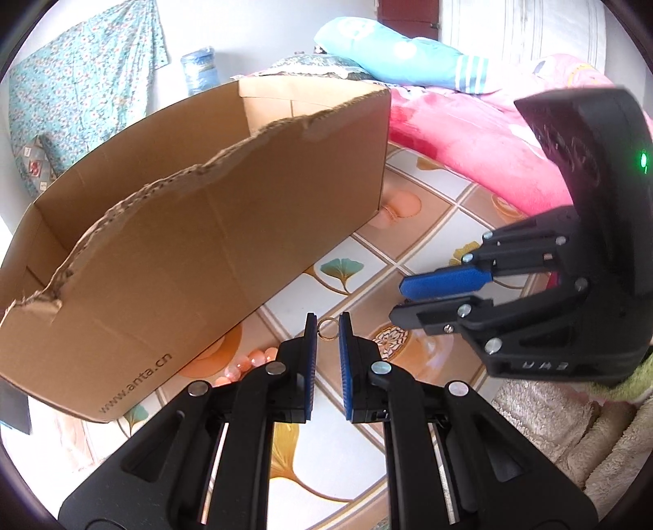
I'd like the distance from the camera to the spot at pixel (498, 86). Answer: Around 37.6 cm.
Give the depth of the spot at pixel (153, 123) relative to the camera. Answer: 20.0 cm or so.
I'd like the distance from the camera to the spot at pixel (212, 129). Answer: Its depth is about 26.0 cm.
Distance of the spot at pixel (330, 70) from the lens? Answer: 48.0 cm, roughly.
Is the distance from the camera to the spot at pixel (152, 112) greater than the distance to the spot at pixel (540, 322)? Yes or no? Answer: yes
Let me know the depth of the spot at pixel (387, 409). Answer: I'd estimate 6.5 cm.
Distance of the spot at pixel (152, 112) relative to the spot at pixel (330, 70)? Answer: Approximately 164.5 cm.
